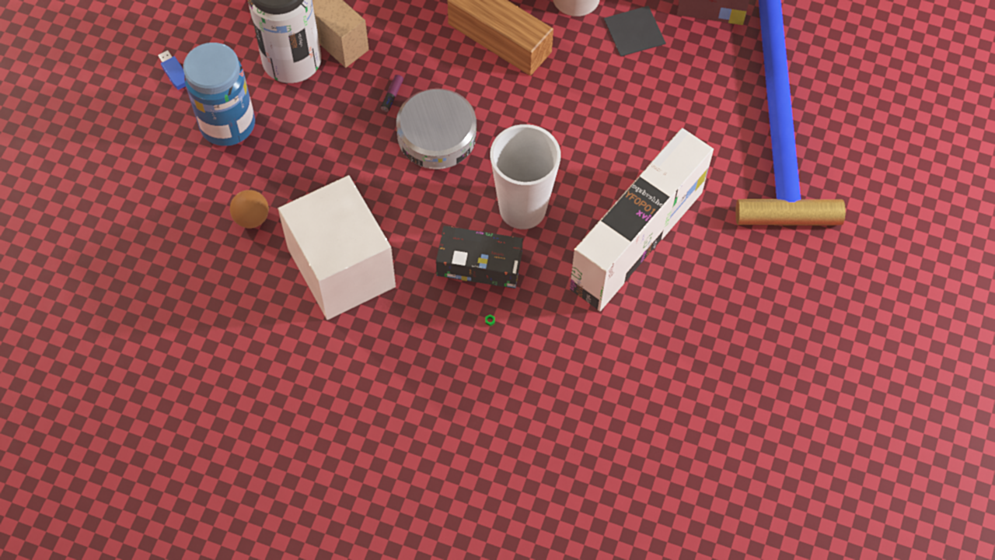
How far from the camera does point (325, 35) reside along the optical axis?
5.431 feet

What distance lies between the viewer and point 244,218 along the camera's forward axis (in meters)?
1.555

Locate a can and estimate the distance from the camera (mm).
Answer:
[436, 128], 1600 mm

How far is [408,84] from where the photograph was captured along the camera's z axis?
5.465 ft

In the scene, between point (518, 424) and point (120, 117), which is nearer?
point (518, 424)

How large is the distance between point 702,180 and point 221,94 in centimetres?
50.4

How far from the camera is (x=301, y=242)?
1476mm

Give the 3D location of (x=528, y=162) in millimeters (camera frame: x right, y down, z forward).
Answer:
(33, -121, 1562)

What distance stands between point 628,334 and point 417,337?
215 millimetres

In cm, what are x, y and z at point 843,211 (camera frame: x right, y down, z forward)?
(36.1, -7.1, 157.1)

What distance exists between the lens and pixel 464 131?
1.599 m

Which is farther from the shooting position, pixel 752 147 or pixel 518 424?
pixel 752 147

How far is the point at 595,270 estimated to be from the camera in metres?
1.477

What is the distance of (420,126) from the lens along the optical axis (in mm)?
1601

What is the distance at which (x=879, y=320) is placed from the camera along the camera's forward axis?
154.4 centimetres

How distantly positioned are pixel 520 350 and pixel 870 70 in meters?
0.520

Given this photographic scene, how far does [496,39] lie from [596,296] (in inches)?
12.89
